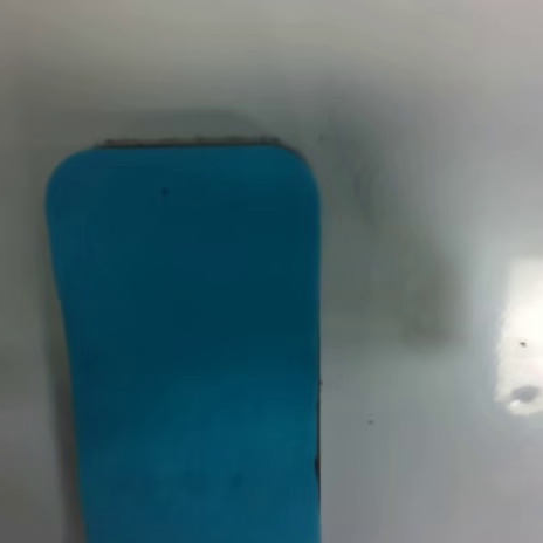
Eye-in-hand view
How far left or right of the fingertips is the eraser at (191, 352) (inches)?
Left 0.6 inches.
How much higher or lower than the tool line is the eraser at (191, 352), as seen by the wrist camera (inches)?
Up 0.3 inches.
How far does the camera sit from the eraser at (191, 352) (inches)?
Roughly 5.5 inches.
